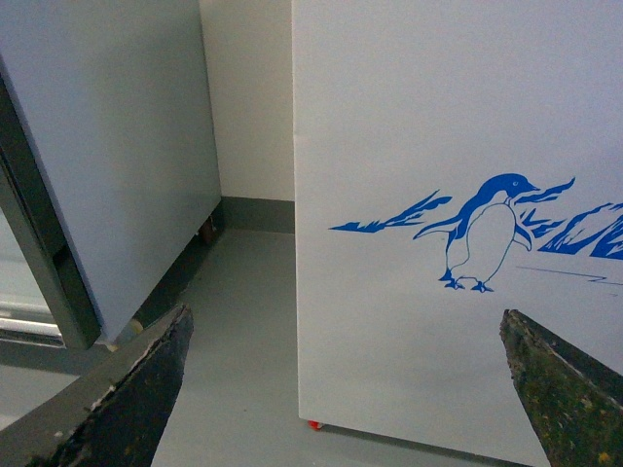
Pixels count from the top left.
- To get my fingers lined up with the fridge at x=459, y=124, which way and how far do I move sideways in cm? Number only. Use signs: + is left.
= -11.2
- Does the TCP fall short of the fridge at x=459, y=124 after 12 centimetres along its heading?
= Yes.
